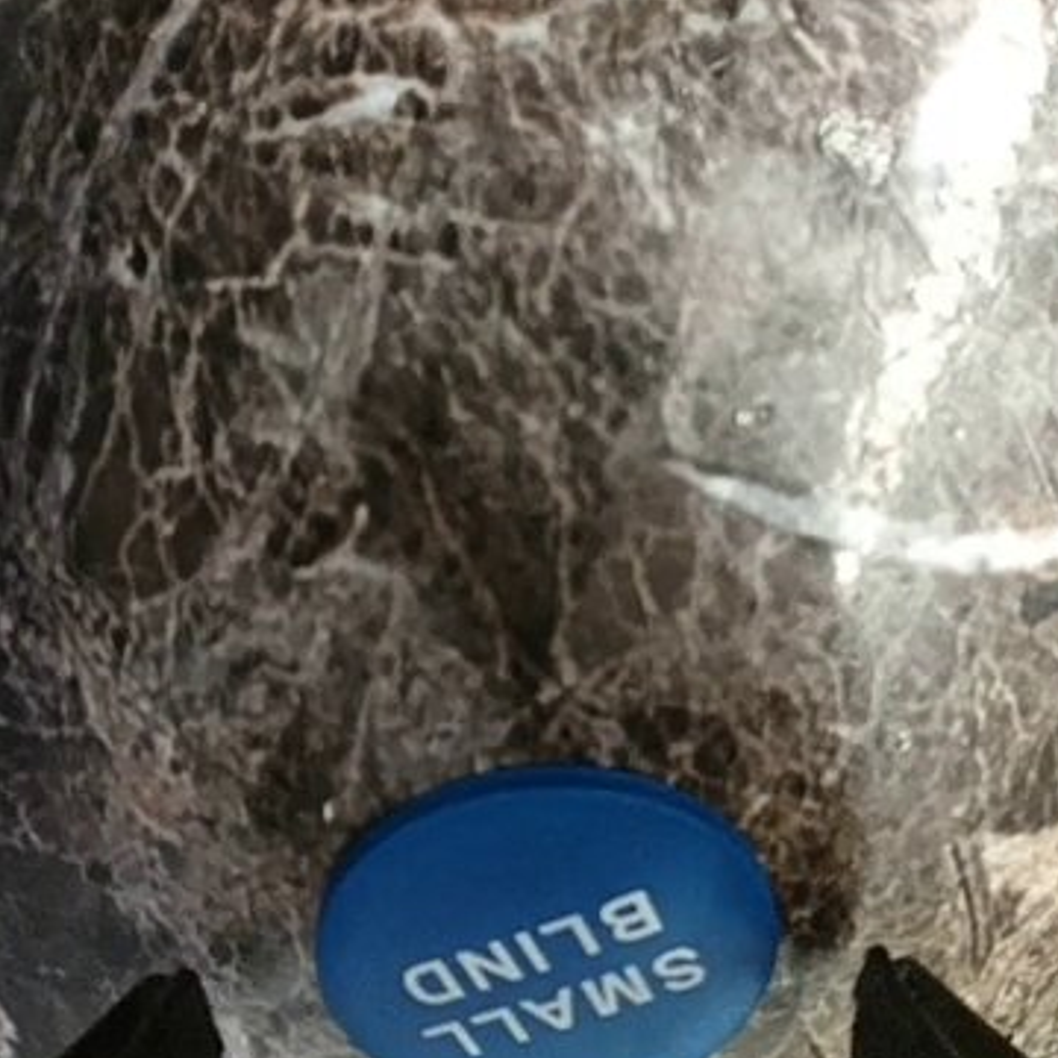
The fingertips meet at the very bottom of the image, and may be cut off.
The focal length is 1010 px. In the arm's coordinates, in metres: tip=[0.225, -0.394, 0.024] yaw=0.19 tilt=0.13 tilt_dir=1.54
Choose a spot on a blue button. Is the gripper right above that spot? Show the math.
Blue button: pixel (551, 941)
Going straight down, the gripper lands at: (532, 1000)
Offset right in the image ~ 0.002 m
Offset up in the image ~ 0.009 m
Image right, in the arm's axes = (cos(yaw), sin(yaw)) = (cos(0.19), sin(0.19)) = (0.982, 0.189)
Image up, in the arm's axes = (-sin(yaw), cos(yaw)) = (-0.189, 0.982)
Move = offset right * image right + offset up * image up = 0.002 * (0.982, 0.189) + 0.009 * (-0.189, 0.982) = (0.000, 0.009) m
New position = tip + move = (0.225, -0.394) + (0.000, 0.009) = (0.225, -0.385) m
Length of the move = sqrt(0.000**2 + 0.009**2) = 0.009 m
Lined up (within 0.02 m)? 0.009 < 0.02, so yes
